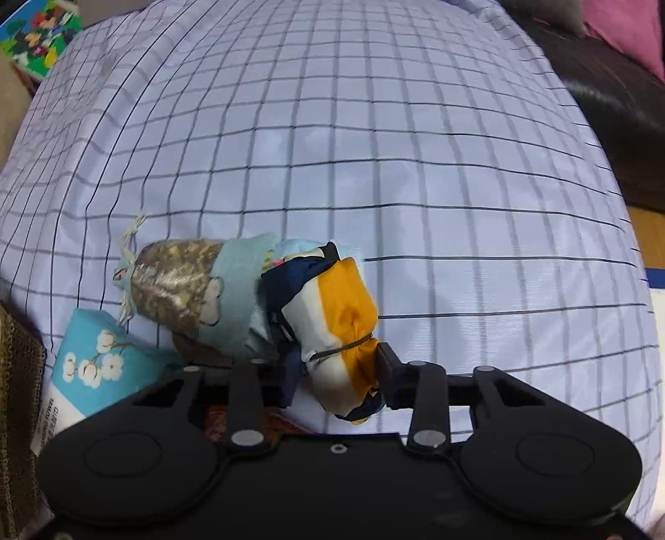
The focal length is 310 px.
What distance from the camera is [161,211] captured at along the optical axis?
0.716 ft

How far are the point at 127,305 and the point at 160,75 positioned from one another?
0.959 ft

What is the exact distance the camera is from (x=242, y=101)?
250 mm

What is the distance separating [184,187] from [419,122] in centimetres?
20.2

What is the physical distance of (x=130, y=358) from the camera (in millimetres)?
154

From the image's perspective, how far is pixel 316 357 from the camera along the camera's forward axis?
0.13 meters

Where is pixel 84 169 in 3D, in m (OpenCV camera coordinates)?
(-0.249, -0.104, 0.214)

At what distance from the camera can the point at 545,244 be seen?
0.623 ft

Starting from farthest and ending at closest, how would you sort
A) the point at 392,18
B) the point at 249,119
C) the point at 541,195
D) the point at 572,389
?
the point at 392,18, the point at 249,119, the point at 541,195, the point at 572,389

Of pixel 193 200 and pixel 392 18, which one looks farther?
pixel 392 18

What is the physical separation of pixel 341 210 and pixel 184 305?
0.12m

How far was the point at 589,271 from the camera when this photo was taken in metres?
0.18

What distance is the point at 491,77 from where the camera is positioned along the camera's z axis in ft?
0.88

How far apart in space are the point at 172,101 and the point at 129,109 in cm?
6.1

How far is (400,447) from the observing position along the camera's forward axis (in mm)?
60

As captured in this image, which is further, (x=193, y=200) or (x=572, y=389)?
(x=193, y=200)

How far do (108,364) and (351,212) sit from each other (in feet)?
0.63

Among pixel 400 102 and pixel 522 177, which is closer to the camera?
pixel 522 177

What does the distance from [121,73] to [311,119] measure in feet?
0.82

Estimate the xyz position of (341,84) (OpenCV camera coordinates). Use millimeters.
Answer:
(3, -180, 254)

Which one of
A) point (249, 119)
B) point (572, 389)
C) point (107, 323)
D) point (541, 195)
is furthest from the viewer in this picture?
point (249, 119)

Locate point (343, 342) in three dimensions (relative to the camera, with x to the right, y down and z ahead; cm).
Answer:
(0.2, 2.9, 13.3)

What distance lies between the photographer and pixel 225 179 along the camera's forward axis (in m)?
0.23
